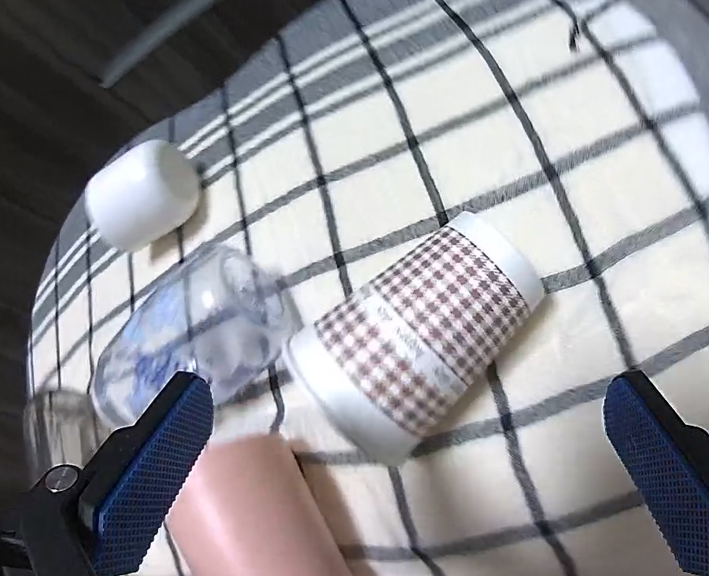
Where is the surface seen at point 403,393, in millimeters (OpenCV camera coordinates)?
(17, 39, 173)

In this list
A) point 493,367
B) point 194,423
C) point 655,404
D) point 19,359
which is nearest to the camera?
point 655,404

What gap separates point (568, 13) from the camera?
24.3 cm

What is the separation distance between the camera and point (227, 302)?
224mm

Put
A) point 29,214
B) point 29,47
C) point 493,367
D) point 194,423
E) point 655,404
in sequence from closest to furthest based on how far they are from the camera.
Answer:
1. point 655,404
2. point 194,423
3. point 493,367
4. point 29,47
5. point 29,214

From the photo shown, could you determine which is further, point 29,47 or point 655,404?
point 29,47

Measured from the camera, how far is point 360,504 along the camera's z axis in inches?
8.87

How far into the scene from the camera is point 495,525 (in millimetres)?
193

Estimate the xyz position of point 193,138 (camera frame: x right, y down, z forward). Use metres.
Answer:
(-0.136, -0.120, 0.376)

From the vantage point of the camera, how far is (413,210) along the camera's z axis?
0.848 feet

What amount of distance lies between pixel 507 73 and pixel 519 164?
63 millimetres

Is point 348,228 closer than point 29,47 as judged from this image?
Yes

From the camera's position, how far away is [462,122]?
258 millimetres

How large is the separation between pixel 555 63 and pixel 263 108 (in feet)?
0.70

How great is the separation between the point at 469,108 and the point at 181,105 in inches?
26.78

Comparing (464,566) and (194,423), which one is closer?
(194,423)

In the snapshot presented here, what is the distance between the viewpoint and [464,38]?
0.28m

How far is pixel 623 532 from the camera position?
0.16m

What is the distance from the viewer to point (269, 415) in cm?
26.5

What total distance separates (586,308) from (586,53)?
15.0 cm

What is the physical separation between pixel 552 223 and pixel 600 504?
0.13 meters

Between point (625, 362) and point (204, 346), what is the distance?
0.19 meters

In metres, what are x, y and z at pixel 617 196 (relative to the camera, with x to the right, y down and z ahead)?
(0.126, -0.042, 0.205)
